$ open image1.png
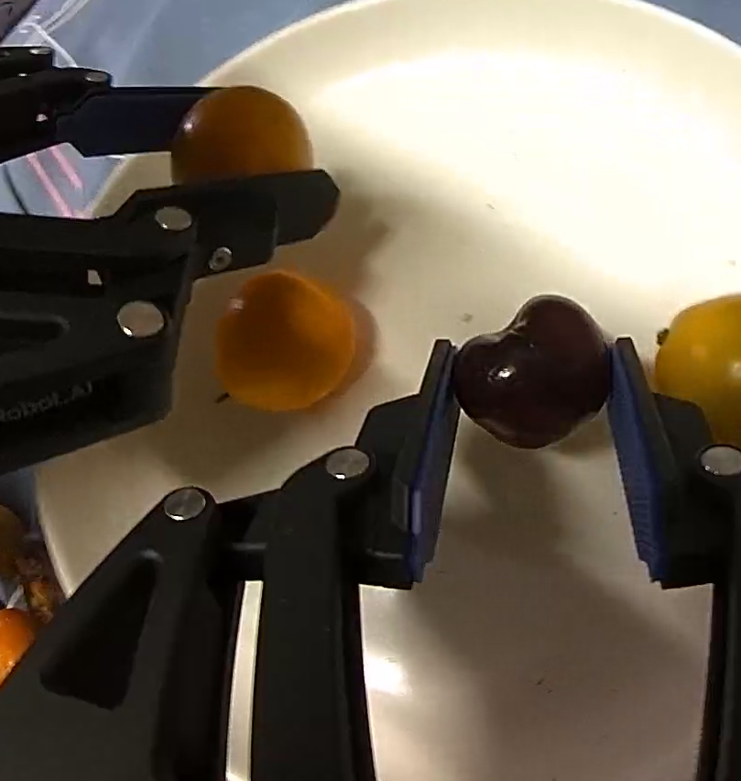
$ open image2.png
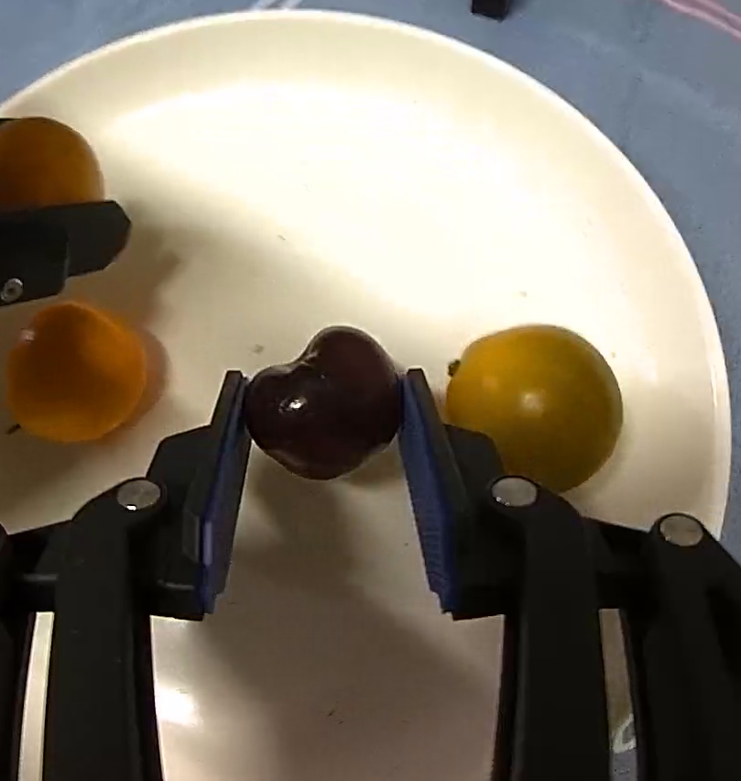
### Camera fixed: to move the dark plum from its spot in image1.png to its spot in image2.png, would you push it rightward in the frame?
no

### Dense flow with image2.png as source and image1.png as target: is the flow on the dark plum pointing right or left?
right

